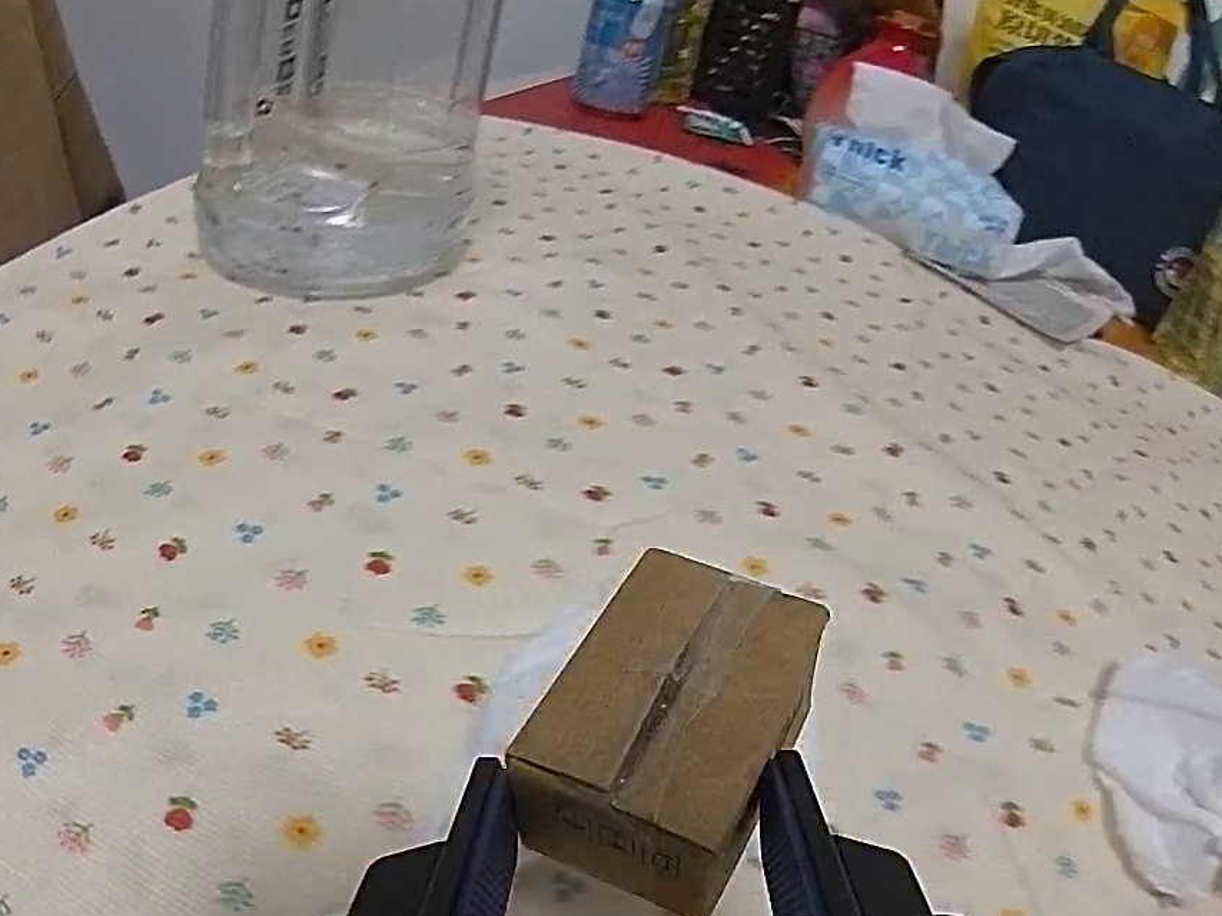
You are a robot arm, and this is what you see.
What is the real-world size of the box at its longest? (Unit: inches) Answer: about 1.9 inches
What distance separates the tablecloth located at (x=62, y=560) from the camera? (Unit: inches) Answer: about 7.7 inches
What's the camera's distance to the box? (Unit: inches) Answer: about 4.5 inches
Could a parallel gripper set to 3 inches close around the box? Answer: yes
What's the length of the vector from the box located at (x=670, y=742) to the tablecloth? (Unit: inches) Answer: about 6.9 inches
